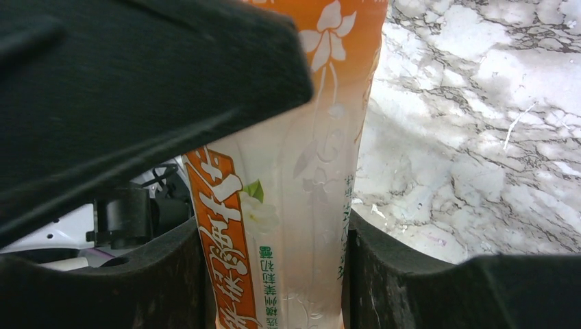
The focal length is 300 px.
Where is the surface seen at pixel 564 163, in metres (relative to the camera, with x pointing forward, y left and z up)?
(0.222, -0.206, 0.002)

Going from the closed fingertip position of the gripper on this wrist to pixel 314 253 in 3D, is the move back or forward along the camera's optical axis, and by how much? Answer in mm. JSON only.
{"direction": "back", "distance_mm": 64}

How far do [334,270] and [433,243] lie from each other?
8.54 inches

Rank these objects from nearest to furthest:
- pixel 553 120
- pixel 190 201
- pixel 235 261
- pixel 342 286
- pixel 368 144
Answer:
1. pixel 235 261
2. pixel 342 286
3. pixel 553 120
4. pixel 368 144
5. pixel 190 201

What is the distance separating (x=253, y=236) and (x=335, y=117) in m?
0.04

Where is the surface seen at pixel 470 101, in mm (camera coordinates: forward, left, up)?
(263, -158, 58)

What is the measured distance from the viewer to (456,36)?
0.27 m

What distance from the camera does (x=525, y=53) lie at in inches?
9.51

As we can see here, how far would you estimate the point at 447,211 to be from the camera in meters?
0.27

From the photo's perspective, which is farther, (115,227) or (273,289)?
(115,227)

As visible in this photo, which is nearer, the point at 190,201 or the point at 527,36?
the point at 527,36

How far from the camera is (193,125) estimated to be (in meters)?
0.05

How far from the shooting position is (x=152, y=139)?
47 mm

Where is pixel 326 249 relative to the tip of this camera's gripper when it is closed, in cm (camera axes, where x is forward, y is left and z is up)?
(-6.3, -1.7, -0.6)

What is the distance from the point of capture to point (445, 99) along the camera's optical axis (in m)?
0.28

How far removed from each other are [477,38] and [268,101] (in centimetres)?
29.3

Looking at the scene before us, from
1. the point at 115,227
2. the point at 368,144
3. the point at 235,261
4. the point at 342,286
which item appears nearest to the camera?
the point at 235,261

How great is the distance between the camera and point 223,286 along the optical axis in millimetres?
92

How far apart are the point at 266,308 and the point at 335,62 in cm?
7.5

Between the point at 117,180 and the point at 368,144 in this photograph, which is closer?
the point at 117,180

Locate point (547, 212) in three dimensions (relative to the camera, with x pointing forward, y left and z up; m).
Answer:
(0.225, -0.196, -0.035)

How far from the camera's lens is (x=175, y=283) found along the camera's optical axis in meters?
0.08

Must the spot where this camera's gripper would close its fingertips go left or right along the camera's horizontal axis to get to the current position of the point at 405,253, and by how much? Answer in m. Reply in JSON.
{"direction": "right", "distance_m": 0.036}

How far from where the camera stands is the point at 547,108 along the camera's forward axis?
23.0 centimetres

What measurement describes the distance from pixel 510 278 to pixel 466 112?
272 millimetres

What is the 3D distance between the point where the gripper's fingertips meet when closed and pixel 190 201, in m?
0.39

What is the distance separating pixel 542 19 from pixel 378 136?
0.524 feet
